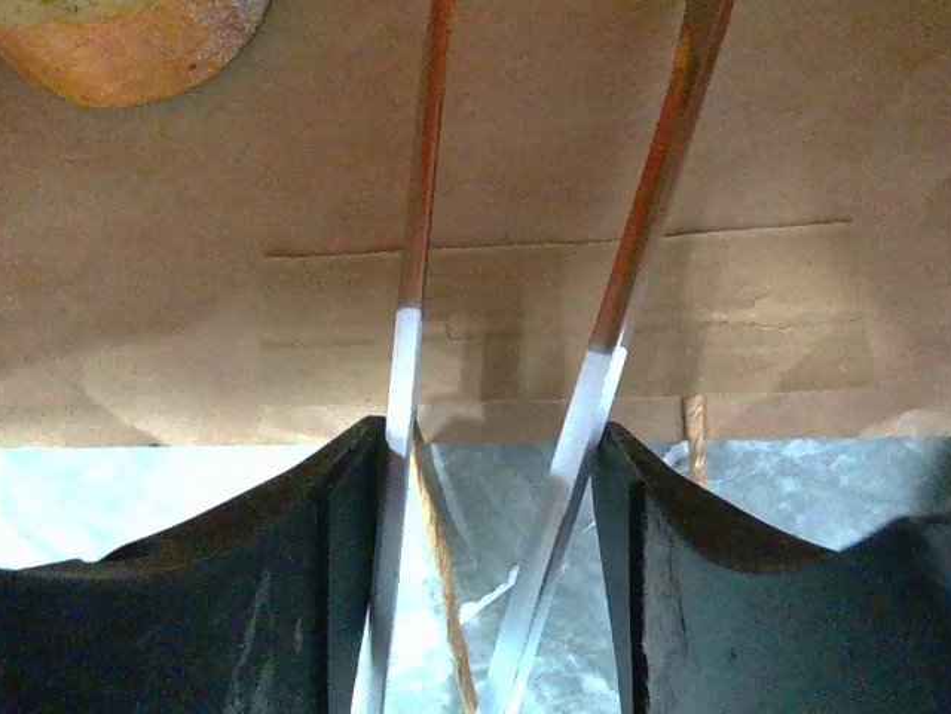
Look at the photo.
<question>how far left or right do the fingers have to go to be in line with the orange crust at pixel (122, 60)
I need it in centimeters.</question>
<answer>It's 9.9 centimeters left.</answer>
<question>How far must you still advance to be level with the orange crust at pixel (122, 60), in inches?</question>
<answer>About 3.4 inches.</answer>
